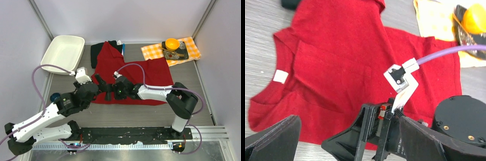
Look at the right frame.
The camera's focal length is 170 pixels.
the white label at 280,76 aperture needed (mm): 24
depth of the white label at 280,76 (mm): 354
